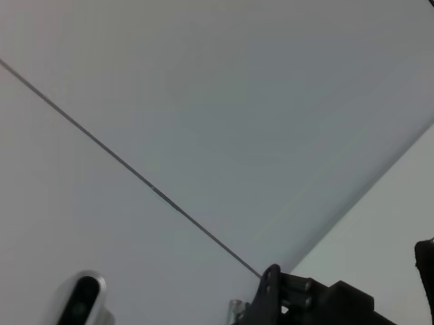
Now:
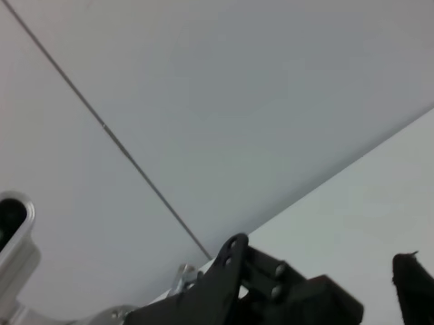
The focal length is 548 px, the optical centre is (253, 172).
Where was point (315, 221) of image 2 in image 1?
[363, 233]
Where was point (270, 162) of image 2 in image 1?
[308, 187]
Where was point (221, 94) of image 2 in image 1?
[249, 136]
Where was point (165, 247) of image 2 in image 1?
[229, 286]
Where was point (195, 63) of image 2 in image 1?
[220, 113]
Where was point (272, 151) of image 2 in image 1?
[309, 176]
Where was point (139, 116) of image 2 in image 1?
[180, 173]
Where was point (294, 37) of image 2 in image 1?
[305, 69]
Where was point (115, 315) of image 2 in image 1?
out of view
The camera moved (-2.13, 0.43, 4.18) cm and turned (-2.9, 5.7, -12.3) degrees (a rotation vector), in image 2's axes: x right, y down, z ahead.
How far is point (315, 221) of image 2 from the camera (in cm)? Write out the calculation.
Match in image 1: (363, 233)
Lens distortion: small
Corrected for the turn = (363, 233) rotated by (2.9, -5.7, 12.3) degrees = (295, 220)
Parallax in x = 295 − 315 = -20 px
Pixels from centre = 295 − 253 = 42 px
Depth = (focal length × move right − pixels from centre × move ahead) ÷ parallax = (548 × (-2.13) − 42 × 4.18) ÷ (-20) = (-1167.24 − 175.56) ÷ (-20) = -1342.8 ÷ (-20) = 67.1 cm
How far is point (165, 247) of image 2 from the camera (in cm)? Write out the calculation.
Match in image 1: (229, 286)
Lens distortion: small
Corrected for the turn = (229, 286) rotated by (2.9, -5.7, 12.3) degrees = (154, 245)
Parallax in x = 154 − 165 = -11 px
Pixels from centre = 154 − 253 = -99 px
Depth = (focal length × move right − pixels from centre × move ahead) ÷ parallax = (548 × (-2.13) − (-99) × 4.18) ÷ (-11) = (-1167.24 − (-413.82)) ÷ (-11) = -753.42 ÷ (-11) = 68.5 cm
